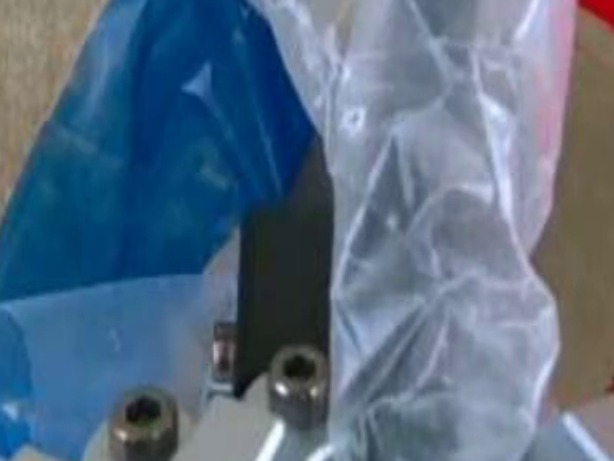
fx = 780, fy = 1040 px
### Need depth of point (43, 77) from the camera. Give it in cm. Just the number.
43.5

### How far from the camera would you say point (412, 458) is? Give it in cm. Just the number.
9.5

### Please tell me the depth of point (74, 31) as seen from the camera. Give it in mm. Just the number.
447

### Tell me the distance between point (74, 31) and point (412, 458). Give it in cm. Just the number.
39.6

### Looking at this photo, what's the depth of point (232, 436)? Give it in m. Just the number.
0.089

